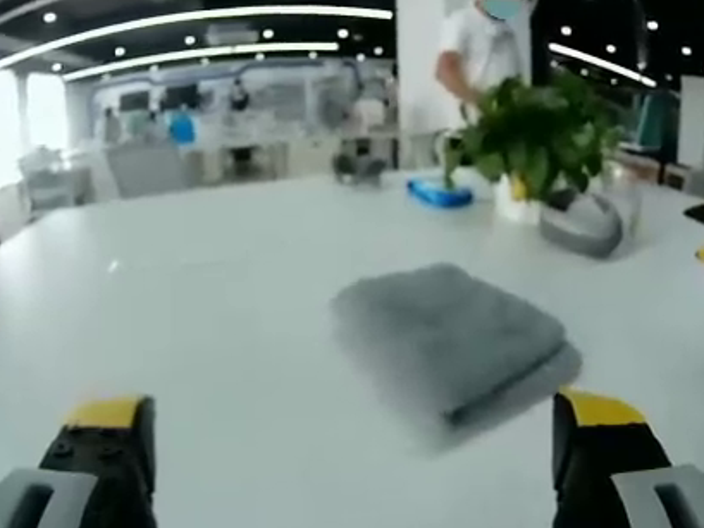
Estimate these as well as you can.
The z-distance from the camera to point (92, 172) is 2115 millimetres.
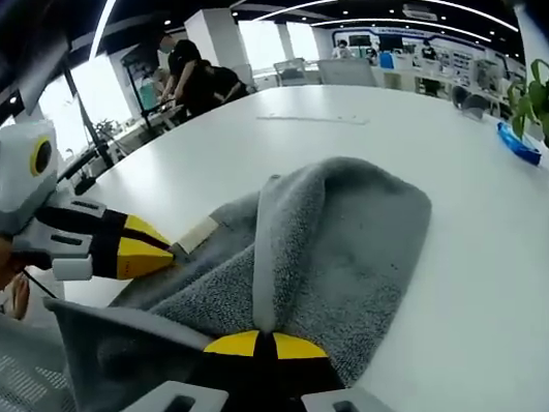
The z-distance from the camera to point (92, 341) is 95 millimetres.
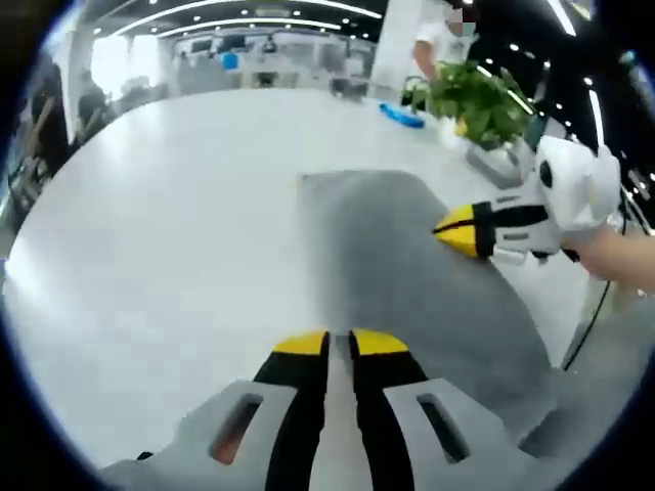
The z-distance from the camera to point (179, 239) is 164 millimetres.
